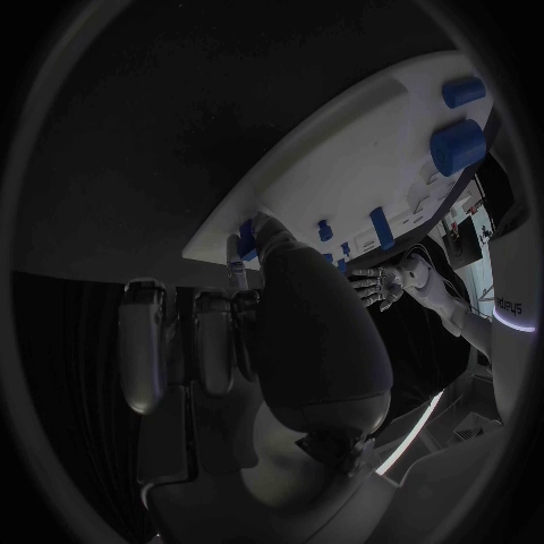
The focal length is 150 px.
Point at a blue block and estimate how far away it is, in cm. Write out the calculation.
Position in the image: (380, 223)
Endpoints: (375, 210), (389, 247)
Span in the image = √((389 - 375)² + (247 - 210)²) = 40 px
Physical span ≈ 3.7 cm
Distance from the camera = focal length · physical span / span in the image = 150 · 3.7 / 40 = 13.9 cm
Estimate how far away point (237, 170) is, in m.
0.098
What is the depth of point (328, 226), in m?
0.142
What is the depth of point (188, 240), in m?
0.149
